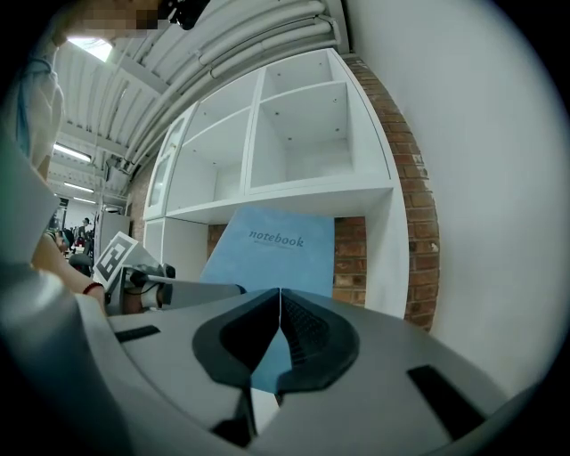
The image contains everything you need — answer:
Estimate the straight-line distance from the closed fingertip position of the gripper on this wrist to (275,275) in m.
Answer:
0.035

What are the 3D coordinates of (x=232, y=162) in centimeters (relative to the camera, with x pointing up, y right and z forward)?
(32.2, -25.9, 63.1)

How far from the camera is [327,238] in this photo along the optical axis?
6.60 inches

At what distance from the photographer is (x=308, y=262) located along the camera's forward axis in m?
0.149

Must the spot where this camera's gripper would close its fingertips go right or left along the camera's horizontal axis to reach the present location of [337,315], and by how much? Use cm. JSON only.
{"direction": "right", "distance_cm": 3.7}

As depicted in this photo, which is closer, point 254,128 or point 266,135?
point 254,128

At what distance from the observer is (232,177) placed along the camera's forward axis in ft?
2.070

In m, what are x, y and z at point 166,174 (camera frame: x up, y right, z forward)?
(0.217, -0.496, 0.446)

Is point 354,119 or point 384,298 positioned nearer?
point 384,298

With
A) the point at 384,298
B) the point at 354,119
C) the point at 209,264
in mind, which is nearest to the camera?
the point at 209,264

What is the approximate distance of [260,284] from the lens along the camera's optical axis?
0.135 m

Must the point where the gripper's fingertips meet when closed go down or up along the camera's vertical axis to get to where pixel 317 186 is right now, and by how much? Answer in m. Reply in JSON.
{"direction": "up", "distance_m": 0.121}

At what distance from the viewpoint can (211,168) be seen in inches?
25.17

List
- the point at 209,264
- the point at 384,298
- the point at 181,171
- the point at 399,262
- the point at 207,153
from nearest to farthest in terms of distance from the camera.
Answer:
the point at 209,264 → the point at 399,262 → the point at 384,298 → the point at 181,171 → the point at 207,153

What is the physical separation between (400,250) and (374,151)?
7.50 inches

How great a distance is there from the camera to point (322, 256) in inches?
6.03

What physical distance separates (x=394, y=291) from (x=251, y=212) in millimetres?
274

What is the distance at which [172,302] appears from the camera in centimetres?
9.0

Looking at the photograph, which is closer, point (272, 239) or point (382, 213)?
point (272, 239)

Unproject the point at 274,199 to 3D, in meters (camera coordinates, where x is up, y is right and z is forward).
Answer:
(0.051, -0.016, 0.267)

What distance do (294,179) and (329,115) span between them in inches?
10.19

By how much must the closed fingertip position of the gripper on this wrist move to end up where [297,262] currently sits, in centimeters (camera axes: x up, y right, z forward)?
(1.0, 2.4, 4.3)

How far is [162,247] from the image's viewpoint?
41.2 cm

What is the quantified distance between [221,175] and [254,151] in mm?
460

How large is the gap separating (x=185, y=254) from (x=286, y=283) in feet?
1.870

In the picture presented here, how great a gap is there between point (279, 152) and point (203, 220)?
16.14 inches

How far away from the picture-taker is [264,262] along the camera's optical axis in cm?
15.0
